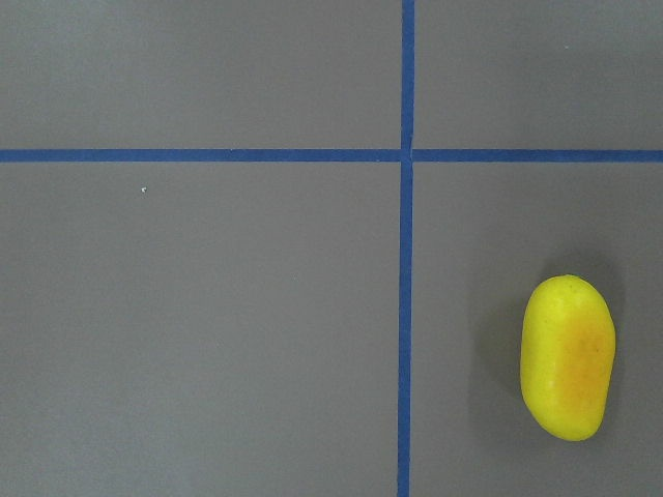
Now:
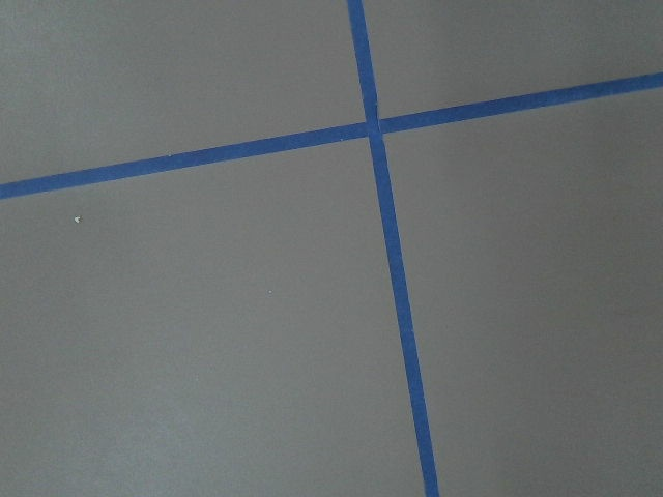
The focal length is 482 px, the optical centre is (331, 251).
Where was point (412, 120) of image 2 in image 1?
[439, 154]
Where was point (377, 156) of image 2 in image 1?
[405, 180]
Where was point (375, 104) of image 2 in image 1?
[411, 136]
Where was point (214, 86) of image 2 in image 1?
[279, 98]
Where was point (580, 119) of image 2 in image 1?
[579, 177]
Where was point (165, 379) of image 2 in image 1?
[190, 339]
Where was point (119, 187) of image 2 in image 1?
[183, 168]
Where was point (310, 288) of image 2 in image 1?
[329, 281]
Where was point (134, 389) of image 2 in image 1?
[162, 343]
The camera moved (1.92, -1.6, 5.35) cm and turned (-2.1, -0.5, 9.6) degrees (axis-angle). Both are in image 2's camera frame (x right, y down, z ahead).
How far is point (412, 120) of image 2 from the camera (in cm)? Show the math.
Same point in image 1: (439, 154)
Lens distortion: small
Without the rotation = (439, 154) rotated by (2.1, 0.5, -9.6) degrees = (425, 118)
Shift in x = 425 − 412 = 13 px
Pixels from centre = 425 − 331 = 94 px
Depth = (focal length × move right − pixels from centre × move ahead) ÷ shift = (482 × 1.92 − 94 × 5.35) ÷ 13 = (925.44 − 502.9) ÷ 13 = 422.54 ÷ 13 = 32.5 cm
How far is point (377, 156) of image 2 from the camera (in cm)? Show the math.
Same point in image 1: (405, 180)
Lens distortion: small
Without the rotation = (405, 180) rotated by (2.1, 0.5, -9.6) degrees = (395, 150)
Shift in x = 395 − 377 = 18 px
Pixels from centre = 395 − 331 = 64 px
Depth = (focal length × move right − pixels from centre × move ahead) ÷ shift = (482 × 1.92 − 64 × 5.35) ÷ 18 = (925.44 − 342.4) ÷ 18 = 583.04 ÷ 18 = 32.4 cm
